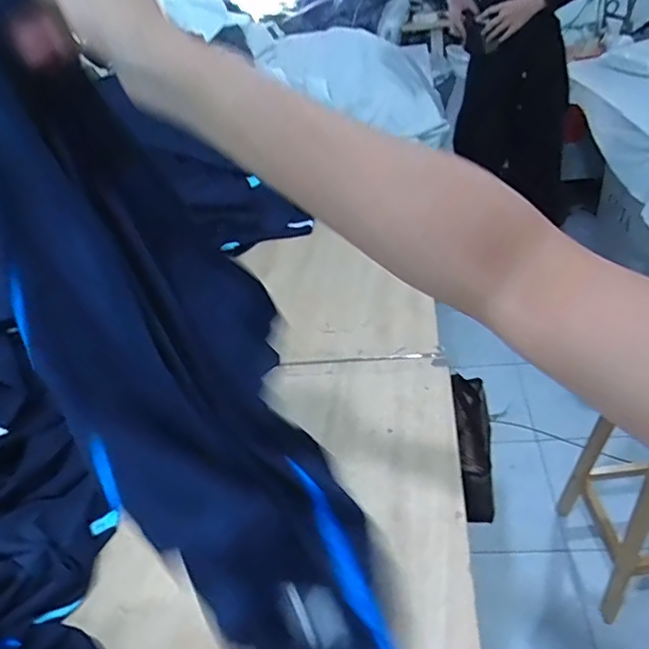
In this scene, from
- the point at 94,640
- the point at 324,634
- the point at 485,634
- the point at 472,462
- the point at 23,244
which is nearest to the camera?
the point at 23,244

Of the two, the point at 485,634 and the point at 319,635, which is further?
the point at 485,634

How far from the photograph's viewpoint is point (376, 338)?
922mm

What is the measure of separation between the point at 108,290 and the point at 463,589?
1.442 feet

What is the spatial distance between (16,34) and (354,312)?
2.204 ft

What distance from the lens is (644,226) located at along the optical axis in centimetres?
152.6

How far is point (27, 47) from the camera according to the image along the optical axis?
0.362m

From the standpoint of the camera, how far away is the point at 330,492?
47.5cm

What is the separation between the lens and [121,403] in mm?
421

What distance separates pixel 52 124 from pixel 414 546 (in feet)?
1.690

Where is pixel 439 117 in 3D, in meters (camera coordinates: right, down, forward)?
(0.386, -0.678, 1.782)

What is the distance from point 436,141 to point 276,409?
1425 mm

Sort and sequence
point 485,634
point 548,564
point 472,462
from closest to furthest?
point 472,462, point 485,634, point 548,564

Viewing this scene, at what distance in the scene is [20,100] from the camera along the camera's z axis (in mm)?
360

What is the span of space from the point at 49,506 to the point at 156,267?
1.397 feet

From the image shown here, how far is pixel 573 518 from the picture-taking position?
1.368 meters

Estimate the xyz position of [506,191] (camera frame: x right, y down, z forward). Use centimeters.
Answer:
(10.8, -7.8, 31.1)

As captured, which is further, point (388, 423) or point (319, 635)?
point (388, 423)

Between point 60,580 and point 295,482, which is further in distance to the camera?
point 60,580

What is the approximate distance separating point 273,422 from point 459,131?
2108mm

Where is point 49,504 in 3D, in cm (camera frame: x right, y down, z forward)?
(-34.6, 23.1, 68.9)

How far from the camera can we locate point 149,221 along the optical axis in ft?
1.451

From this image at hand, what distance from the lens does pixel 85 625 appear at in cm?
56.6
